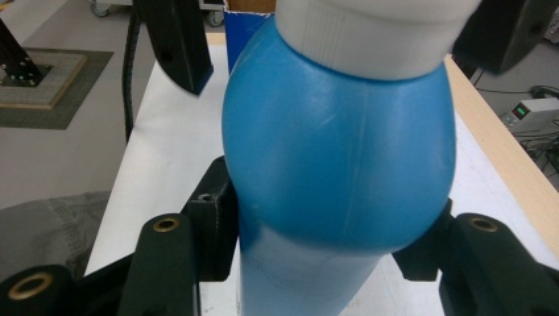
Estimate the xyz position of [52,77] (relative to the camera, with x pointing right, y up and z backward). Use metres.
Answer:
(-1.158, 0.412, -1.451)

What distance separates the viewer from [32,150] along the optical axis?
118.2 centimetres

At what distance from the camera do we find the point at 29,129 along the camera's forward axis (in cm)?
125.4

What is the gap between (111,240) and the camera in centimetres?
30.2

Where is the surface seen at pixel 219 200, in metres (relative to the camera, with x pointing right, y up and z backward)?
(-0.016, -0.012, -0.076)

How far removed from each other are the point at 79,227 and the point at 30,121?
1240 millimetres

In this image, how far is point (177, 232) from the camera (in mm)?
65

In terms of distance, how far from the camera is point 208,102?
0.445 metres

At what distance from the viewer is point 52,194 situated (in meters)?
1.068

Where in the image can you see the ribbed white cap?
(373, 33)

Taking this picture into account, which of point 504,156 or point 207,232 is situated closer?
point 207,232

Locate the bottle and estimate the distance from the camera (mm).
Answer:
[339, 171], 50 mm

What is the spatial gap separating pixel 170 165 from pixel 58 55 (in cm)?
170.9

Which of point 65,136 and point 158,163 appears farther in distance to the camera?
point 65,136

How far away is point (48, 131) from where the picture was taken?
4.112 feet

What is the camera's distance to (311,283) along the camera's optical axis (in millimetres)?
75

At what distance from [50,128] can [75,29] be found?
88.4 cm

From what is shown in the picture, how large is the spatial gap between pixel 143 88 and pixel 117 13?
888 mm

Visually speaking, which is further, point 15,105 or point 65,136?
point 15,105
